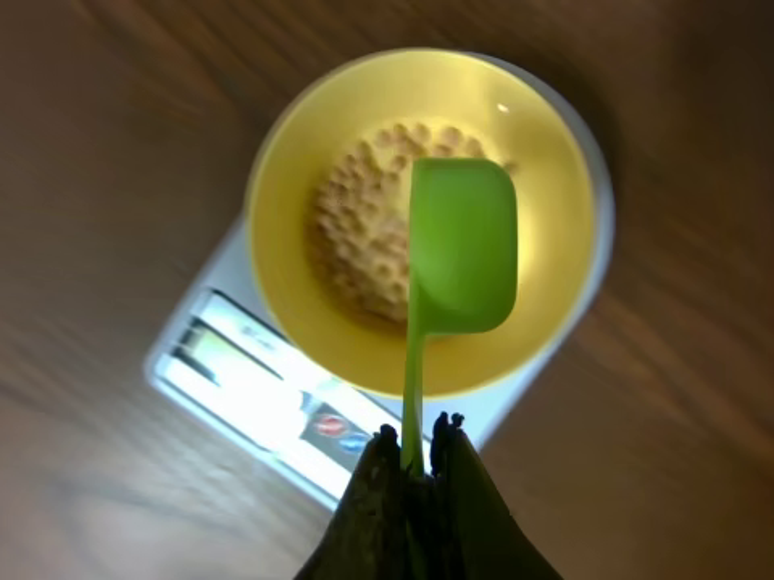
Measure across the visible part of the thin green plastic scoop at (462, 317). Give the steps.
Real size: about 2.1 cm
Endpoints: (408, 315), (503, 319)
Size in the image = sqrt((503 - 408)^2 + (319 - 315)^2) = 95 px
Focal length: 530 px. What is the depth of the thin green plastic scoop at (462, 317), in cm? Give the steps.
Depth = focal length * real size / size in the image = 530 * 2.1 / 95 = 11.7 cm
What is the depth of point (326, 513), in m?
0.273
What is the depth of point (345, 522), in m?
0.069
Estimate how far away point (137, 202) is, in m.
0.260
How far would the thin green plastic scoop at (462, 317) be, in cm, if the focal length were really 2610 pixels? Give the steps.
Depth = focal length * real size / size in the image = 2610 * 2.1 / 95 = 57.7 cm
